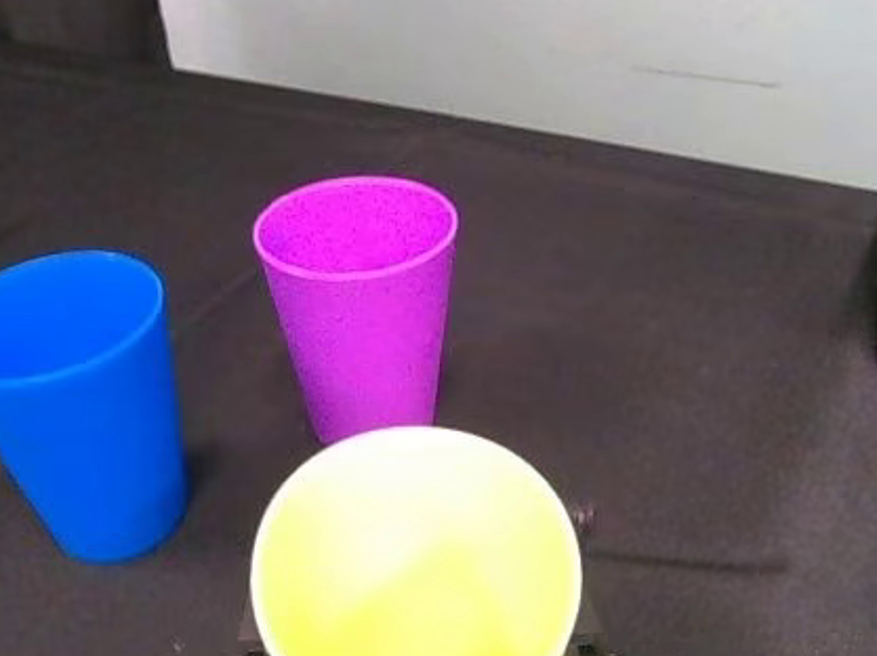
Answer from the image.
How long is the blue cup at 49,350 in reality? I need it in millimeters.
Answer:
I'd say 94 mm.
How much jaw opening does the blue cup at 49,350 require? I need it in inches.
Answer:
About 2.3 in across.
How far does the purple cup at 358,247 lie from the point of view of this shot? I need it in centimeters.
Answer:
The depth is 29.8 cm.
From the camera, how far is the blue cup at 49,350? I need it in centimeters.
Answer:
It's roughly 26.4 cm from the lens.
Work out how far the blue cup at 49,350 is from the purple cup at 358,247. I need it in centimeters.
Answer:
Just about 11.1 cm.
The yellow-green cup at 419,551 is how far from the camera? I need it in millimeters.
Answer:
Maybe 176 mm.
